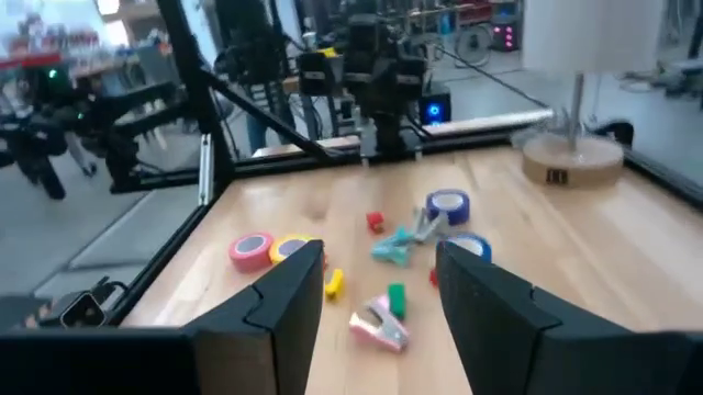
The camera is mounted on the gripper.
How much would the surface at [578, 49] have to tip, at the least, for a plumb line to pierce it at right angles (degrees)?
82
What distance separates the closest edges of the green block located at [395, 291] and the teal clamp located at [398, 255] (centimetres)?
5
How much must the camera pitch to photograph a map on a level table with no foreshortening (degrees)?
63
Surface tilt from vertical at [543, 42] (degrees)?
1
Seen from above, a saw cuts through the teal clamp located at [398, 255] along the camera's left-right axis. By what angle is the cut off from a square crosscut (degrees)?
51
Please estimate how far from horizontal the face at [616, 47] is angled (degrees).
80
